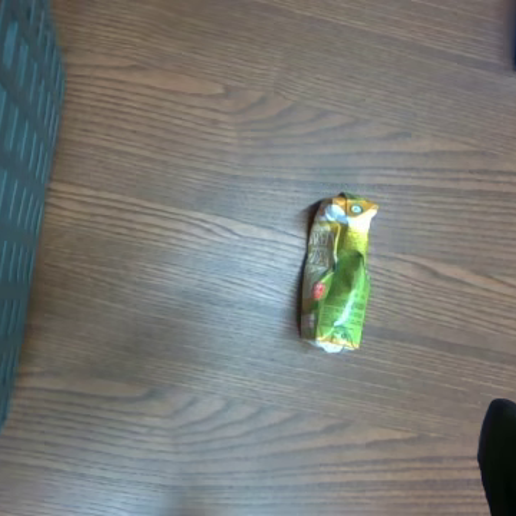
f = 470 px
distance, fingertips to the green snack packet - 30.8 centimeters.
